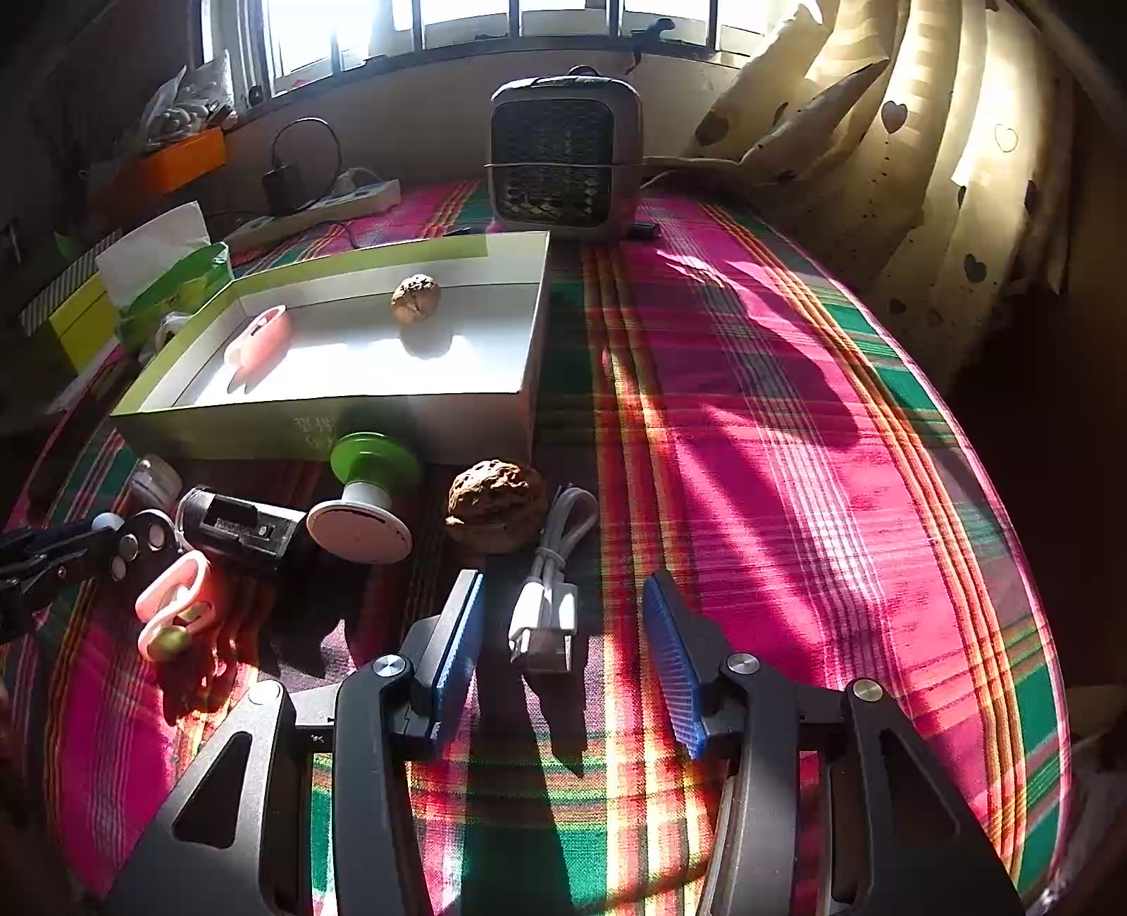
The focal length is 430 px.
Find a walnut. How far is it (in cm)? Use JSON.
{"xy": [499, 500], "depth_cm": 12.0}
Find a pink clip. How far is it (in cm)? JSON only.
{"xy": [268, 335], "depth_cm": 21.0}
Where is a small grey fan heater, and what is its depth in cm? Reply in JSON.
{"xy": [565, 138], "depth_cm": 23.0}
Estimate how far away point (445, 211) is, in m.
0.379
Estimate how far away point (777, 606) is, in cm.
12.0
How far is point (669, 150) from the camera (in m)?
0.479
